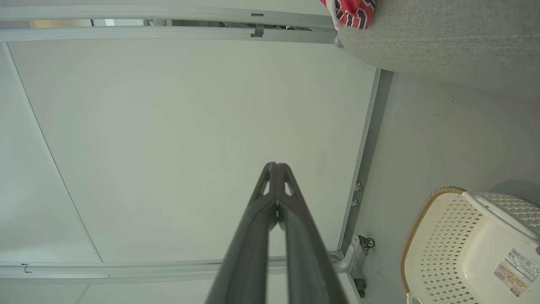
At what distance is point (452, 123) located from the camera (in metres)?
0.496

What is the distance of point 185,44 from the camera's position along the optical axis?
2.035 feet

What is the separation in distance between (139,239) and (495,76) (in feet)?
3.858

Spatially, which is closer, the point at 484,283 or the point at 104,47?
the point at 484,283

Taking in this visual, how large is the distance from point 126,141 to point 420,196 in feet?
3.214

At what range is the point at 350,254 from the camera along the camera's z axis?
87.5cm

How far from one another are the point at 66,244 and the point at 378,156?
56.10 inches

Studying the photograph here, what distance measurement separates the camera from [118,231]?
2.921 ft

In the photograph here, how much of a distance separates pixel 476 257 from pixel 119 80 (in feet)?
3.462

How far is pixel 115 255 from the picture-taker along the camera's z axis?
3.109 feet

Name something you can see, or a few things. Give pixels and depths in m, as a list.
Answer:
- clothing (352,12): 0.233 m

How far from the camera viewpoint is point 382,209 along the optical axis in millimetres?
790

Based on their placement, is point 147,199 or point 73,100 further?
point 147,199

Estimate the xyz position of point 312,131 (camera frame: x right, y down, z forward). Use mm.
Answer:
(157, -77, 765)

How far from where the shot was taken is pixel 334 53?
2.162 feet

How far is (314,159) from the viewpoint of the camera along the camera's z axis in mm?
815

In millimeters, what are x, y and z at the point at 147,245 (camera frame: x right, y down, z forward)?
(-563, 427, 935)

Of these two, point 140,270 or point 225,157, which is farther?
point 140,270
